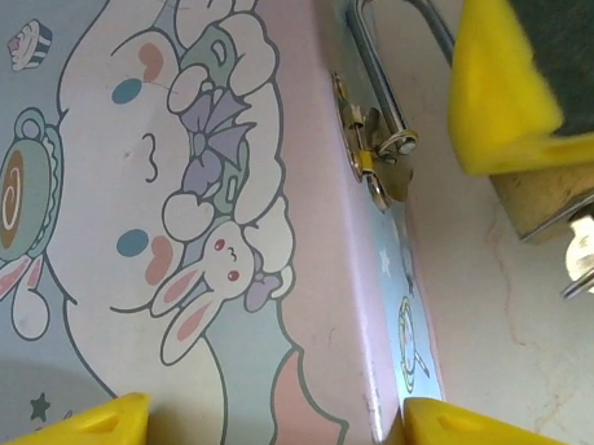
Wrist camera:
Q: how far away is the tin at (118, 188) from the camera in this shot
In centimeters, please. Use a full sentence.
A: The tin at (118, 188) is at a depth of 10 centimetres.
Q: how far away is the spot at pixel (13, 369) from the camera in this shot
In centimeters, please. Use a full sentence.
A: The spot at pixel (13, 369) is at a depth of 10 centimetres.
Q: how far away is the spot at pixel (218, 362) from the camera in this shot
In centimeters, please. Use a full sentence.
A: The spot at pixel (218, 362) is at a depth of 8 centimetres.
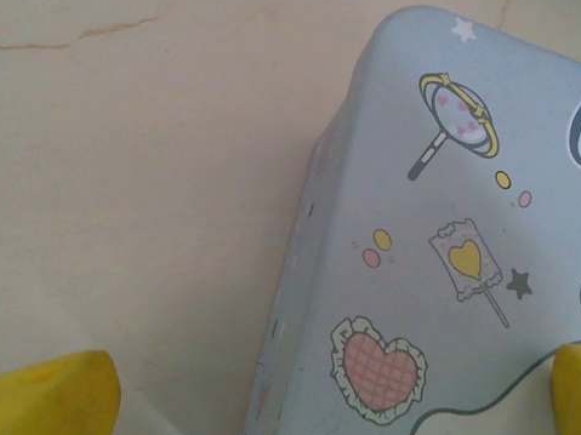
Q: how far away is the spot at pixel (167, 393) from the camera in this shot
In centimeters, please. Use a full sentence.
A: The spot at pixel (167, 393) is at a depth of 15 centimetres.
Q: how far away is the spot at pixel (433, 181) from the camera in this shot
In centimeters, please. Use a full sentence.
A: The spot at pixel (433, 181) is at a depth of 9 centimetres.
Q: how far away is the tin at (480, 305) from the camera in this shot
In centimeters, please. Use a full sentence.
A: The tin at (480, 305) is at a depth of 9 centimetres.
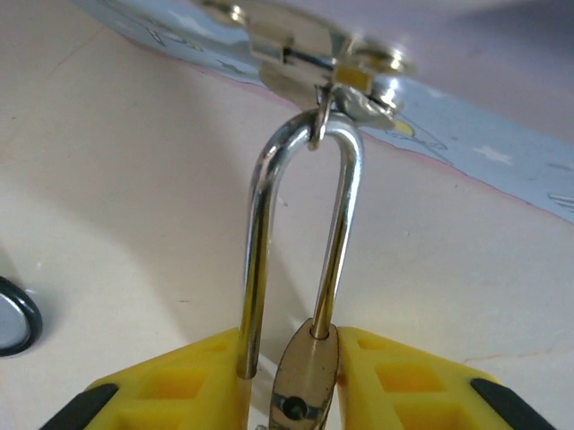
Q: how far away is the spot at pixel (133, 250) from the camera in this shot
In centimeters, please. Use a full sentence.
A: The spot at pixel (133, 250) is at a depth of 12 centimetres.
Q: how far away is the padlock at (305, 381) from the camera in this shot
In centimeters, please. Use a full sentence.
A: The padlock at (305, 381) is at a depth of 8 centimetres.
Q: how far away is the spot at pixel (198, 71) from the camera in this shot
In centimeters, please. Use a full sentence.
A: The spot at pixel (198, 71) is at a depth of 11 centimetres.
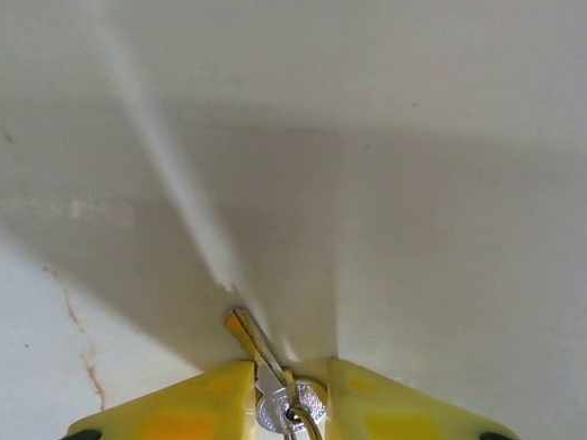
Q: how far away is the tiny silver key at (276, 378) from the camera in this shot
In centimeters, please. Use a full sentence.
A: The tiny silver key at (276, 378) is at a depth of 9 centimetres.
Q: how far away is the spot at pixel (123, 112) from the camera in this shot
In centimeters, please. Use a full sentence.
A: The spot at pixel (123, 112) is at a depth of 7 centimetres.
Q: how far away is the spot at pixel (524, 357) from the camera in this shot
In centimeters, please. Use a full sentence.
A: The spot at pixel (524, 357) is at a depth of 9 centimetres.
